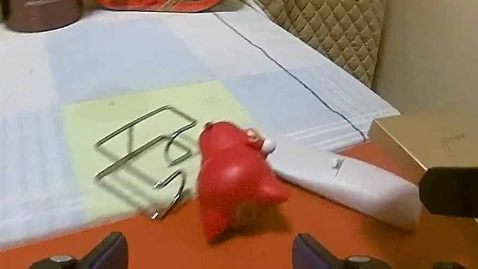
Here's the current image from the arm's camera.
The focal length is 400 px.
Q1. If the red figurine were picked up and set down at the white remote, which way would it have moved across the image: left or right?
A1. right

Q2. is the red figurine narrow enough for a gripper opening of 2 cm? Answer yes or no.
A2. No.

